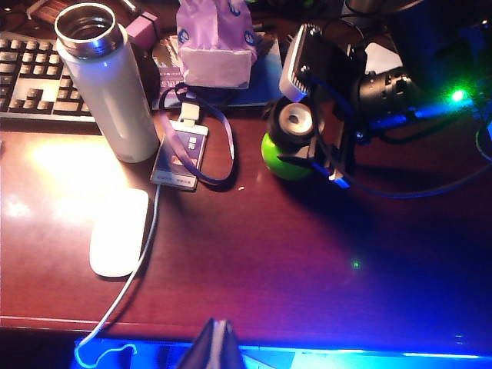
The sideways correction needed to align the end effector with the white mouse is 15.6 centimetres to the left.
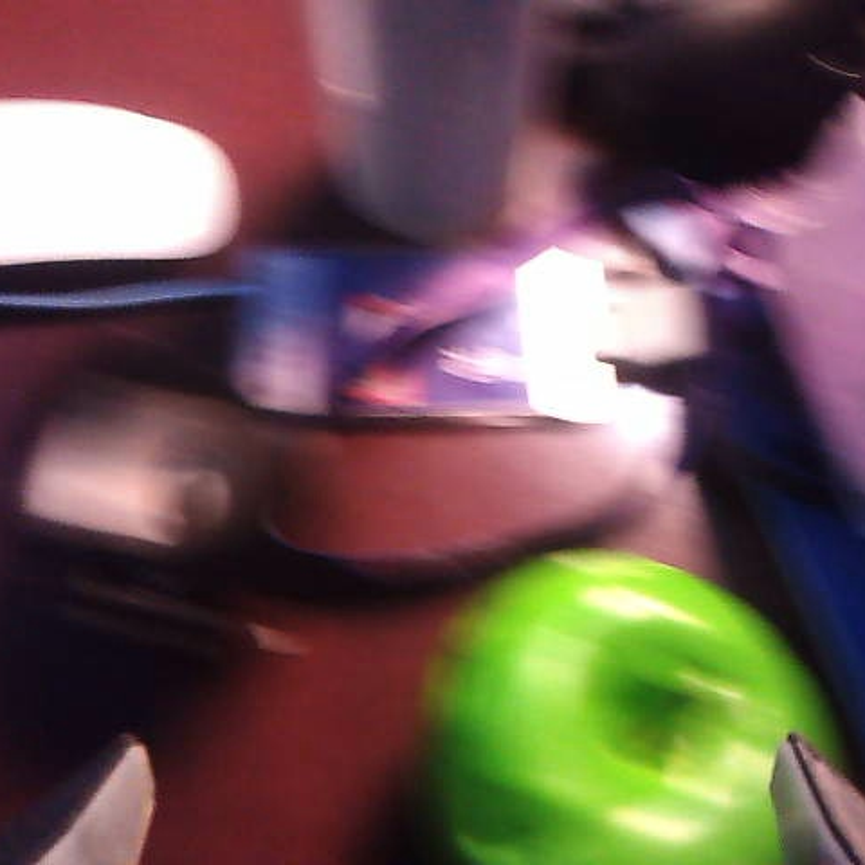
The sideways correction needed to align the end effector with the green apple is 2.2 centimetres to the right.
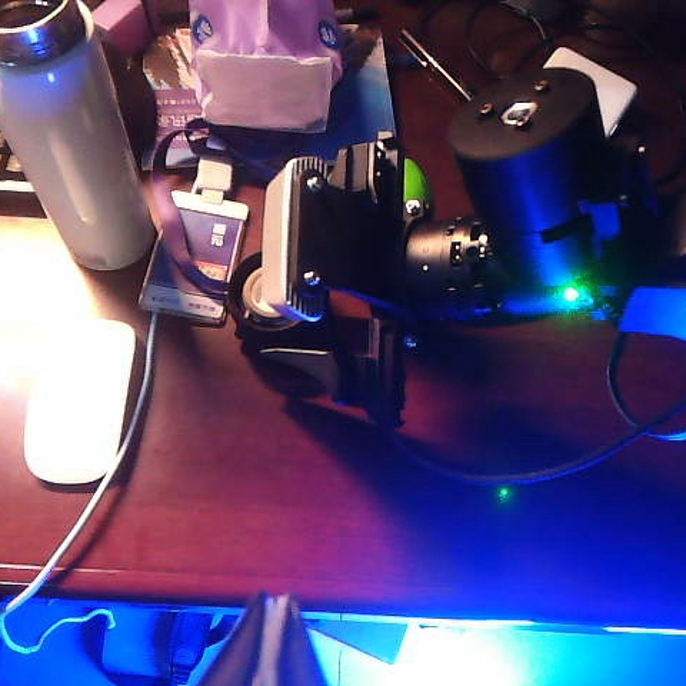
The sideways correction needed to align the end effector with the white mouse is 16.1 centimetres to the left.
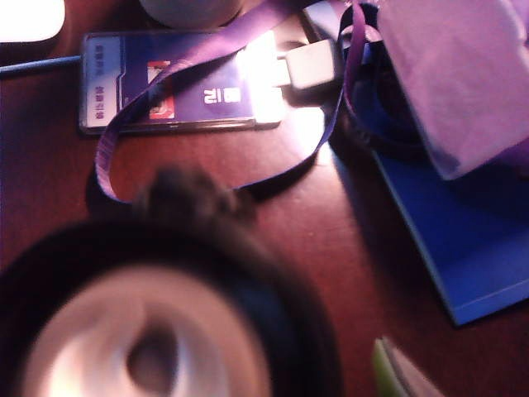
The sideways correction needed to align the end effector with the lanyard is 1.5 centimetres to the left.
